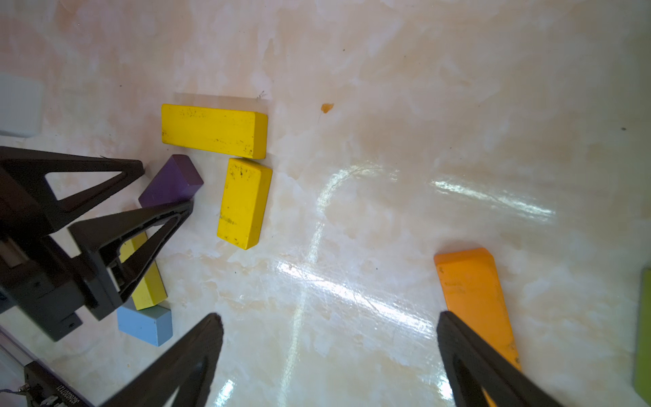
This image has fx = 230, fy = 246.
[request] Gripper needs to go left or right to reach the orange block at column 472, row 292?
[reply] Hmm, right.
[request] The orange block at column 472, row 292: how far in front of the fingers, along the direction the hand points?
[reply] About 1.1 in.
